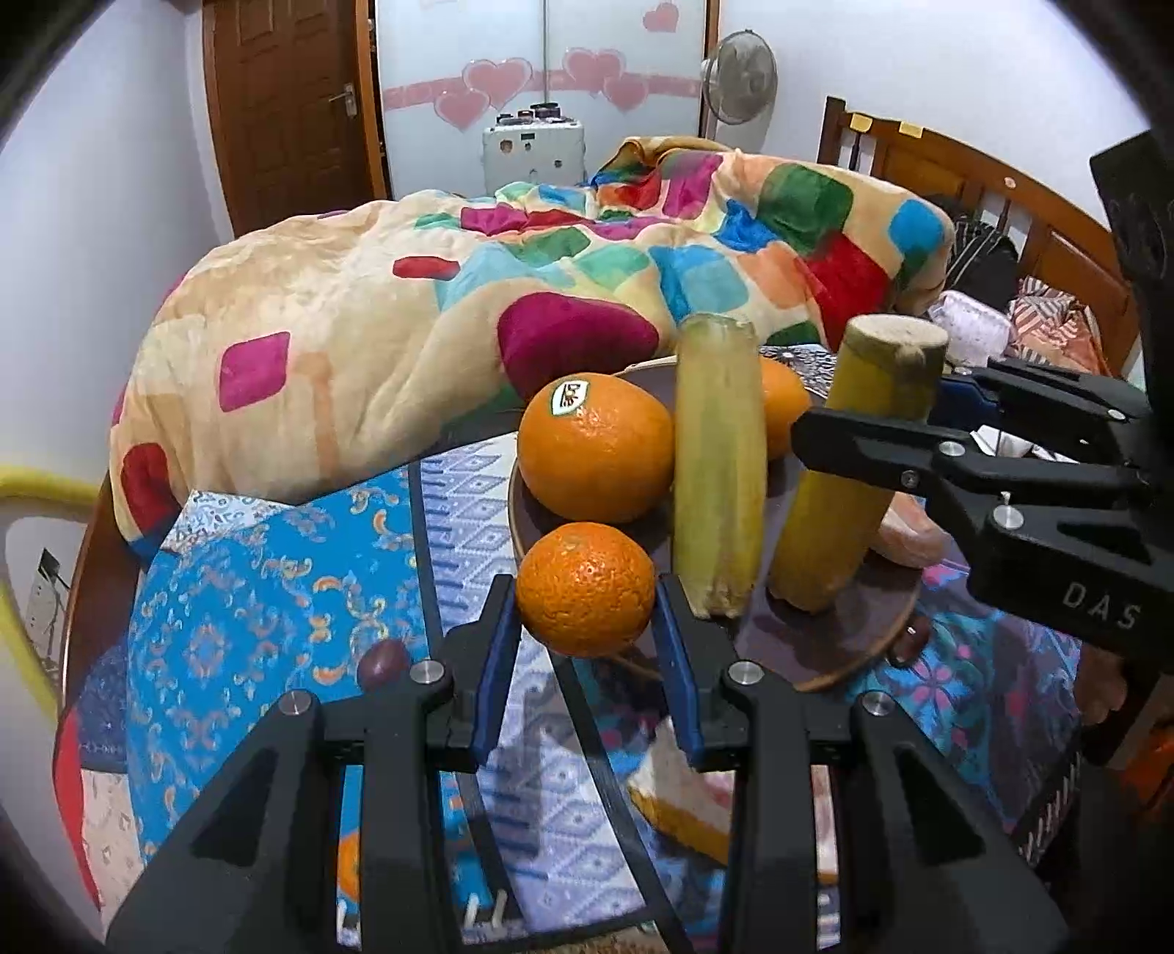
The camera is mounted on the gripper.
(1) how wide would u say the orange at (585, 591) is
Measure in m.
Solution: 0.034 metres
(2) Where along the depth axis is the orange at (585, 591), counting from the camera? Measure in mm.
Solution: 101 millimetres
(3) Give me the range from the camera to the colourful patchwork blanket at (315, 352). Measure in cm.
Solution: 36.7 centimetres
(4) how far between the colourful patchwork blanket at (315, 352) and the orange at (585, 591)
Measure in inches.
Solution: 15.8 inches
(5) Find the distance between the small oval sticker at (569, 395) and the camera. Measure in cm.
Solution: 16.7 centimetres
